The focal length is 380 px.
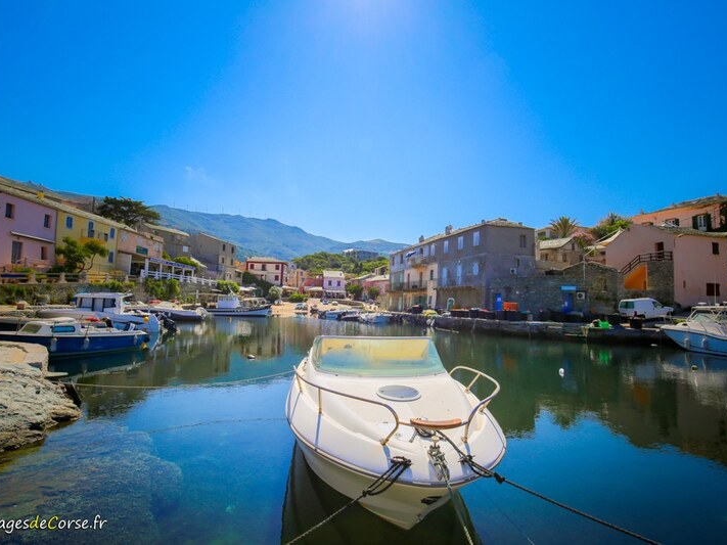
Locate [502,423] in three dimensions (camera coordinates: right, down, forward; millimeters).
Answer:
(3462, 3774, 9400)

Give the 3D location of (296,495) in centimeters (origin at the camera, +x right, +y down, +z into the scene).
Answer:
(-102, 338, 571)

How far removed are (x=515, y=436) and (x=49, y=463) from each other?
356 inches

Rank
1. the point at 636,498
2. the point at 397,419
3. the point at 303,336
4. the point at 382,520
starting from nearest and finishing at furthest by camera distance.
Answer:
the point at 397,419 → the point at 382,520 → the point at 636,498 → the point at 303,336

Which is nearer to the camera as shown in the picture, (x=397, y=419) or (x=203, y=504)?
(x=397, y=419)

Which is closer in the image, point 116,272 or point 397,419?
point 397,419

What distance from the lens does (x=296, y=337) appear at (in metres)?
28.0

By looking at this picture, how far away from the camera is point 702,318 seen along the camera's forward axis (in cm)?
2154

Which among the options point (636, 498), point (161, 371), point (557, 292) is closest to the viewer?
point (636, 498)

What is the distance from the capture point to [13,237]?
93.7 ft

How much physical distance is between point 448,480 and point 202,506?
12.5 feet

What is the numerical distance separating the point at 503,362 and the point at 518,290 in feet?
64.2

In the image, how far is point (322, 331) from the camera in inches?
1321

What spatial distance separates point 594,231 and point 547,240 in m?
8.27

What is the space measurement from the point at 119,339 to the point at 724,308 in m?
30.8

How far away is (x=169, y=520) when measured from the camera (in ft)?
16.4

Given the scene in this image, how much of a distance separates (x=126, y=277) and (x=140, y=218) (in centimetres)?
2384

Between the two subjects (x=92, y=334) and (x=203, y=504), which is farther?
(x=92, y=334)

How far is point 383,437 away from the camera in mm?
4327

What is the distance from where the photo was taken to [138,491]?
5.70m

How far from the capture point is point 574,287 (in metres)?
34.0

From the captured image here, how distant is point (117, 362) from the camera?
16000 millimetres

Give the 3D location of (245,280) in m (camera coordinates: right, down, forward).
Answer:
(-22.31, 1.61, 71.66)
